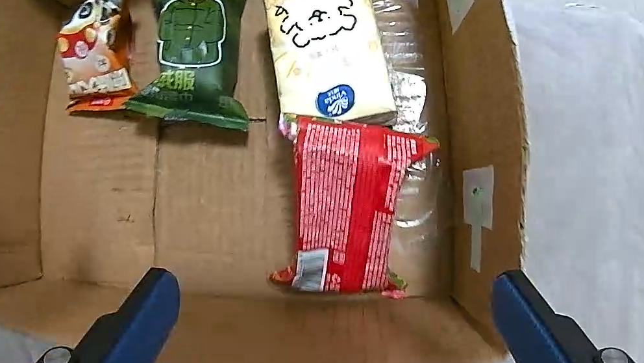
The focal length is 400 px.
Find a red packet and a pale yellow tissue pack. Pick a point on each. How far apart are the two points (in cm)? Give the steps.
Red packet: pixel (350, 204), depth ≈ 18.1 cm
Pale yellow tissue pack: pixel (328, 45), depth ≈ 19.3 cm
Difference across the image ≈ 7.7 cm
Depth difference = 19.3 - 18.1 = 1.2 cm
Straight-line distance = √(difference across the image² + depth difference²) = √(7.7² + 1.2²) = 7.8 cm
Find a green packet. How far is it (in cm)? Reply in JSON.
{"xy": [195, 45], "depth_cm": 20.7}
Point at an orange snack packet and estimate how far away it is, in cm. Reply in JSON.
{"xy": [94, 51], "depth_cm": 20.8}
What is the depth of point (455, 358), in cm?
13.5
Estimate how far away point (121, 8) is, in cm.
21.3
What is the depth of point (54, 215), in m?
0.238
